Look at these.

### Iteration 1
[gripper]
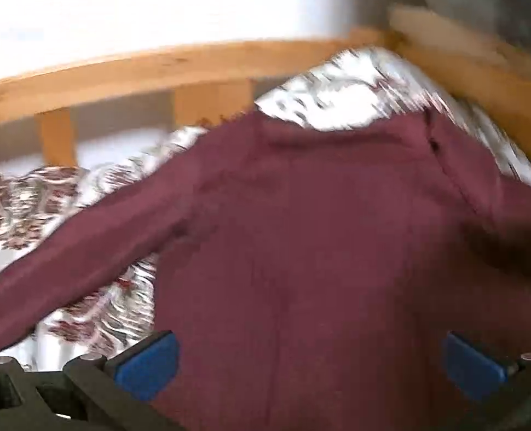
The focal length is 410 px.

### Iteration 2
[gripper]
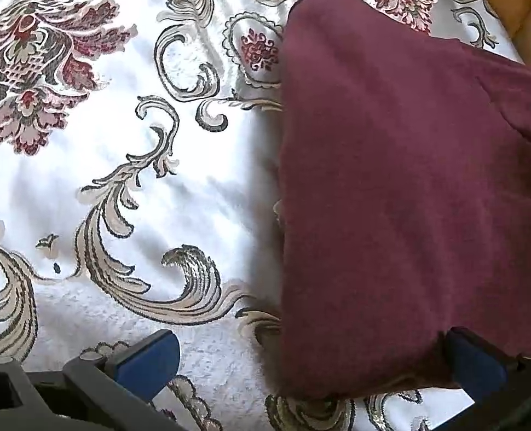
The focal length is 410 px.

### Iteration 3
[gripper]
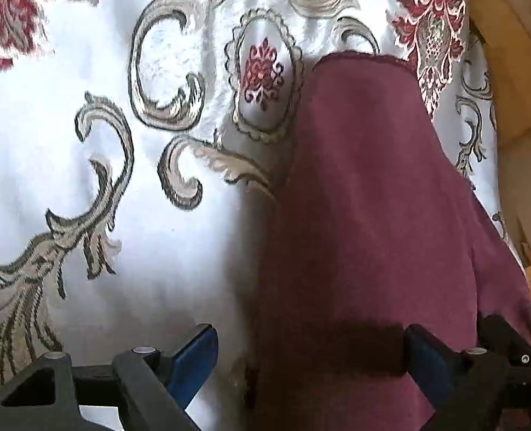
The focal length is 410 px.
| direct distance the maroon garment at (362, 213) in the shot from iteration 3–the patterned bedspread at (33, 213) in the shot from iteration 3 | 5 inches. |
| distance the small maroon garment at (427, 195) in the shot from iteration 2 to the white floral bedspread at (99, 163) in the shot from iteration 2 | 7 inches. |
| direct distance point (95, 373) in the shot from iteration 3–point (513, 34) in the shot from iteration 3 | 21 inches. |
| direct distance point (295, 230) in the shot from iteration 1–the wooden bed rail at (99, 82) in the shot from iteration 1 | 13 inches. |
